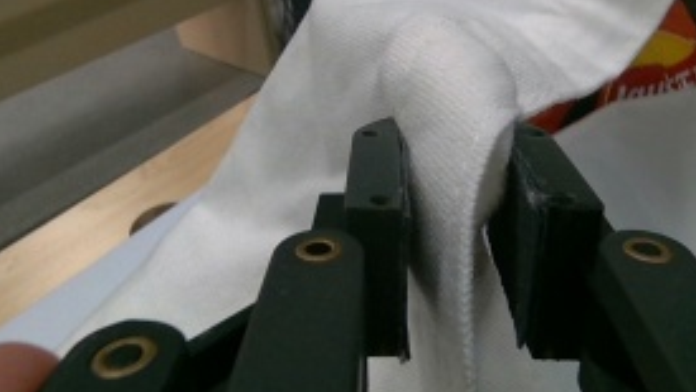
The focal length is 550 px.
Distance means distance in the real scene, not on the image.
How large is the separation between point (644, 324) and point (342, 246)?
1.51 inches

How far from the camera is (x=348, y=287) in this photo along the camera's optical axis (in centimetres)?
6.9

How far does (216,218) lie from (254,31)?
1825 millimetres

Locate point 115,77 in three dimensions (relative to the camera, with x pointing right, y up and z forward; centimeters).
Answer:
(-89.7, 46.5, 217.3)

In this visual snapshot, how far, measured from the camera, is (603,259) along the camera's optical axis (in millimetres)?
71

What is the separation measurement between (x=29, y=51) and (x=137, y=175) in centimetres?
113.2

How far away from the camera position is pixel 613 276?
0.223 feet

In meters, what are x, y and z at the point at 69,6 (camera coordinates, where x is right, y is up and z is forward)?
(-0.706, 0.485, 1.421)

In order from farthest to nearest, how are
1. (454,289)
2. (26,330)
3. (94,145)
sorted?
(94,145) > (26,330) > (454,289)

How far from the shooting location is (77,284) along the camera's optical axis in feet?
1.247

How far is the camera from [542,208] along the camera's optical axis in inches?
3.08

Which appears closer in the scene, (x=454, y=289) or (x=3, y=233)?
(x=454, y=289)

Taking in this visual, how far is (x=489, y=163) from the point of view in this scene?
0.092 meters

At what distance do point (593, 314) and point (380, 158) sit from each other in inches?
1.68

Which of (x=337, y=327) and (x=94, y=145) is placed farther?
(x=94, y=145)

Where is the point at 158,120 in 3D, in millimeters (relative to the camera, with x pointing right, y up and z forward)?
(-639, 261, 1903)

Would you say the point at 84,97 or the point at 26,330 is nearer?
the point at 26,330

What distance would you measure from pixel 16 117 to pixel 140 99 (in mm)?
438

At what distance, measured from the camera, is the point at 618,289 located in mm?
66

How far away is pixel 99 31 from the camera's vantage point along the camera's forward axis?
4.944ft

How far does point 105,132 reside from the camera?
187.6 cm

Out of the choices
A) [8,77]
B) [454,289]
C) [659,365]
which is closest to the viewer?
[659,365]

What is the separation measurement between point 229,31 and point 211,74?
0.598 ft
